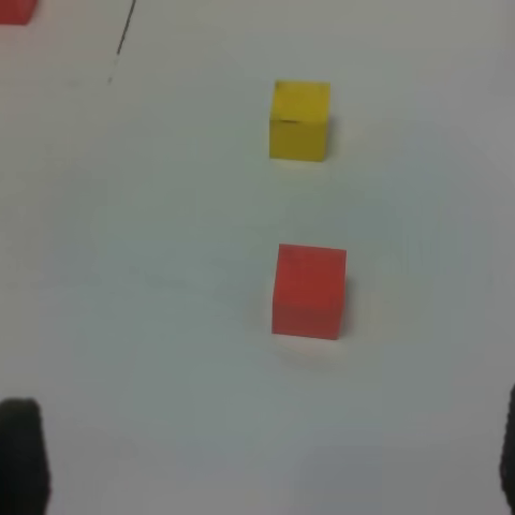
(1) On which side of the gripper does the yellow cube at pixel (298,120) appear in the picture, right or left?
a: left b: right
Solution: b
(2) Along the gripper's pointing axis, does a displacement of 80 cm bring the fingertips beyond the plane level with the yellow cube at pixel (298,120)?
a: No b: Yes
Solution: b
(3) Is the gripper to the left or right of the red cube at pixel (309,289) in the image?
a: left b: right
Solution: a
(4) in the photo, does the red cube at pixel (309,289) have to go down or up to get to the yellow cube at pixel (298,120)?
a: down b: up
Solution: b
